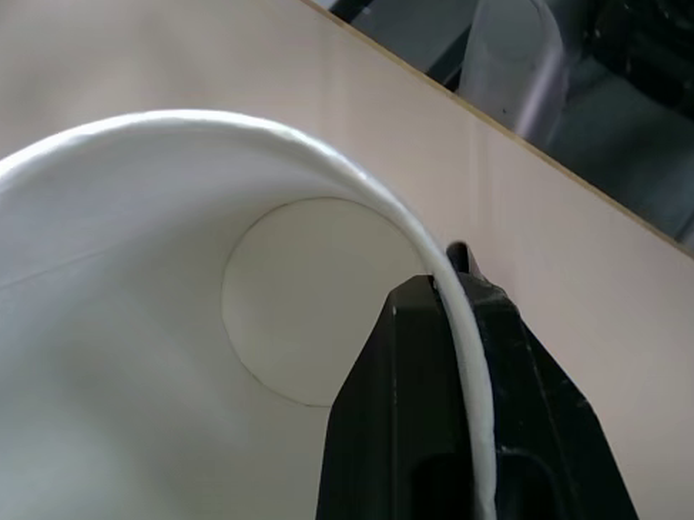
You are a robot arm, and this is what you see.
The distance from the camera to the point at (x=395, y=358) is 64 millimetres.
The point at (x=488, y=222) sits 269 millimetres from the camera.
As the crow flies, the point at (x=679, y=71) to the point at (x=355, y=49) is 251 millimetres.
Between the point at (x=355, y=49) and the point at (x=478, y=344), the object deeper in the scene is the point at (x=355, y=49).
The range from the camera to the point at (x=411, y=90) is 297 millimetres.
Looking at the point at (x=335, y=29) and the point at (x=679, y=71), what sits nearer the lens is the point at (x=335, y=29).
